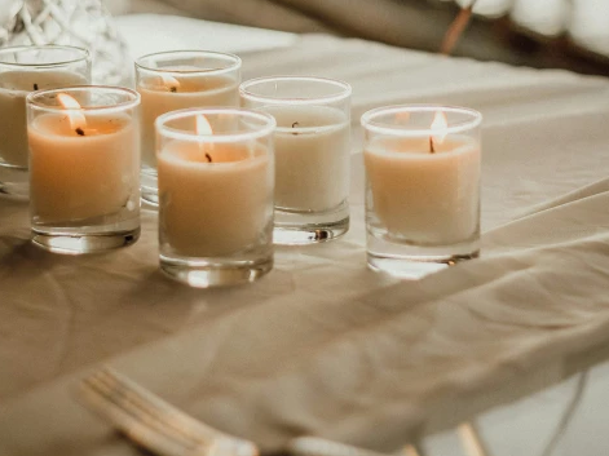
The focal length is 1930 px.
Please estimate how far pixel (109, 129) lies from pixel (455, 225).
[A] 8.8 centimetres
[B] 23.1 centimetres
[C] 14.3 centimetres
[D] 5.5 centimetres
C
Is the orange wax candle at pixel (213, 196) less than 200 centimetres out from the lens?
[A] Yes
[B] No
A
Looking at this photo, what's the depth of the candle glass rim at pixel (420, 131)?
[A] 39.4 centimetres
[B] 74.5 centimetres
[C] 141.1 centimetres
B
